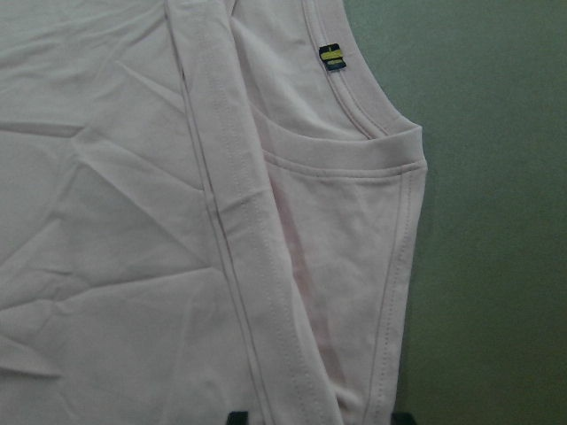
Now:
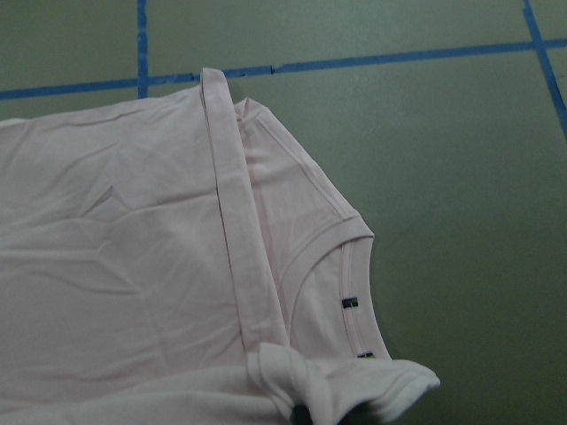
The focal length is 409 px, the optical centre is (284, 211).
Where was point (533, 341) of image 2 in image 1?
out of view
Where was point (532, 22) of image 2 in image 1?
out of view
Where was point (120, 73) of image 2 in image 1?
out of view
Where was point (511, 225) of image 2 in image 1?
out of view
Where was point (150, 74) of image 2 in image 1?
out of view
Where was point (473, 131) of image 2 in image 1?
out of view
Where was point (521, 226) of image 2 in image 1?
out of view
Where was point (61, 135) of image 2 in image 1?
out of view
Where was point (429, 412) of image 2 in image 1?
out of view
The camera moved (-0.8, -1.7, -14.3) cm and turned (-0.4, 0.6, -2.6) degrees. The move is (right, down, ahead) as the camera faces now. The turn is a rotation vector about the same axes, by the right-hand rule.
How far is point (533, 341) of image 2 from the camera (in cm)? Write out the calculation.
Same point in image 1: out of view, so can't triangulate
Depth ≈ 32.1 cm
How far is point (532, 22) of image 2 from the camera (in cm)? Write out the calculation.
Same point in image 1: out of view, so can't triangulate
Depth ≈ 41.4 cm
